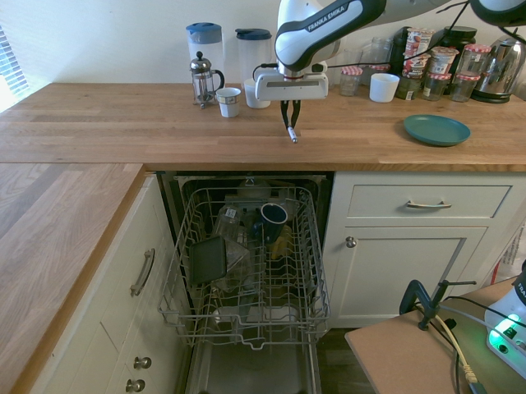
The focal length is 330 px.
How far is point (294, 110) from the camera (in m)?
0.94
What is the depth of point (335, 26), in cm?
60.5
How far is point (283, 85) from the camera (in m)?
0.88
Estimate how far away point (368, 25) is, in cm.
58.7
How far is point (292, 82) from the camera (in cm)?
87.5
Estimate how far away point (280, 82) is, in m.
0.87
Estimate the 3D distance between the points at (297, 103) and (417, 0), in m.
0.42
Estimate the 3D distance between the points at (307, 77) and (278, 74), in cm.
7.8
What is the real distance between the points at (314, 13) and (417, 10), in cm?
24.5
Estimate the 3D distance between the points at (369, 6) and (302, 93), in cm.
35.1
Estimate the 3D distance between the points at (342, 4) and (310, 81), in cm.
29.9
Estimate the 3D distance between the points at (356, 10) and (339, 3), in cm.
3.4
